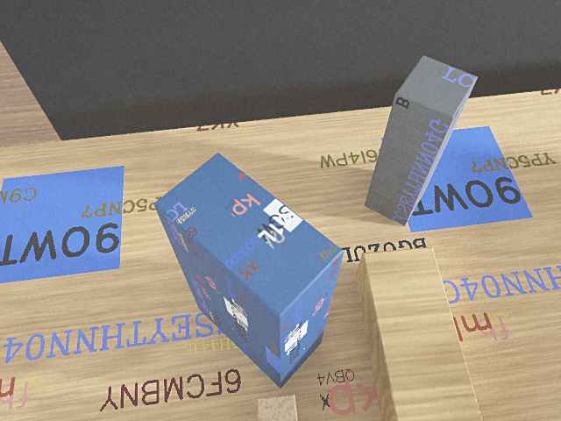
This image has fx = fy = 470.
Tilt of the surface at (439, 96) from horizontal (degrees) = 0 deg
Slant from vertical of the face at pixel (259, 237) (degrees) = 90 deg
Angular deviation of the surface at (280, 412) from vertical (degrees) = 90 deg
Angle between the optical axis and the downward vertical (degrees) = 32 deg
